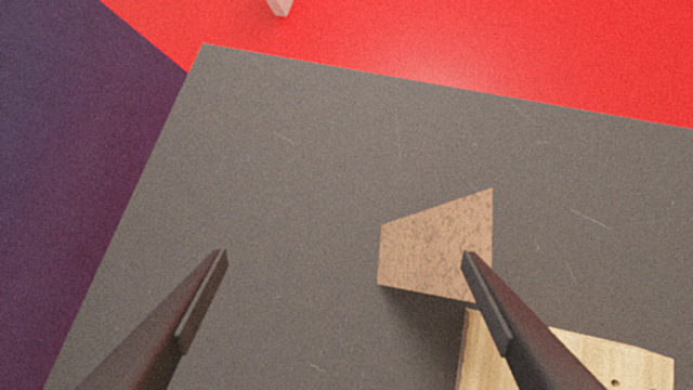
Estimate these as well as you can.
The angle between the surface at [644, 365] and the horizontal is 0 deg.
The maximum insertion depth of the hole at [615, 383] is 0.7 cm.
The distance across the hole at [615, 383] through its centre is 0.4 cm.
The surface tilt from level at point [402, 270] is 62 deg.
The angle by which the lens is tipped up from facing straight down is 21 deg.
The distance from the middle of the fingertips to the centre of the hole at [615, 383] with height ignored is 12.9 cm.
